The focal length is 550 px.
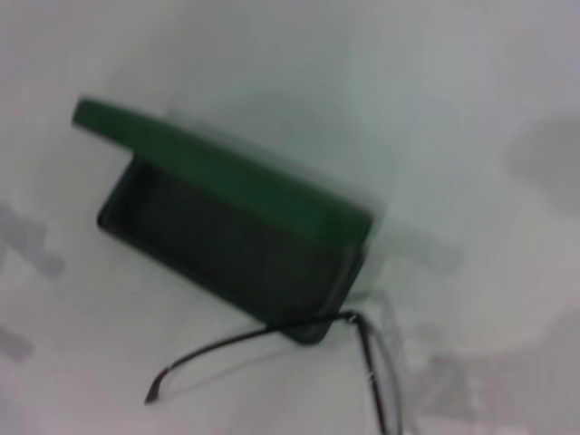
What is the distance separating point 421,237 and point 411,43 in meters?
0.13

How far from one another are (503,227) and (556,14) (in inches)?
5.20

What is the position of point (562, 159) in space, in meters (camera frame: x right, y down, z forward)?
(0.144, -0.032, 0.300)

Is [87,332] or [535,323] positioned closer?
[535,323]

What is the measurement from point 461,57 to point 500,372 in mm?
184

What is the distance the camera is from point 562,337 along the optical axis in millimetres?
278

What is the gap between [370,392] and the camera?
0.30 metres

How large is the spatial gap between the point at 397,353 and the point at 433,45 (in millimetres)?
189

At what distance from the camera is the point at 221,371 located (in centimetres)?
32.2

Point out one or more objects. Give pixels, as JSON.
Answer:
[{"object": "case", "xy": [227, 194]}]

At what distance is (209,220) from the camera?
34.3cm

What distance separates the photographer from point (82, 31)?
1.407 feet

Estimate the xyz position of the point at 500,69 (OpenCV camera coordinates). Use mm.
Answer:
(120, -88, 324)

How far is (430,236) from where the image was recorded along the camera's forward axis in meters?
0.31

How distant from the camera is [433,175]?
0.32 meters

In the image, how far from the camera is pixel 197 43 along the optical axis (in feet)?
1.29

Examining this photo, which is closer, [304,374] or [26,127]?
[304,374]
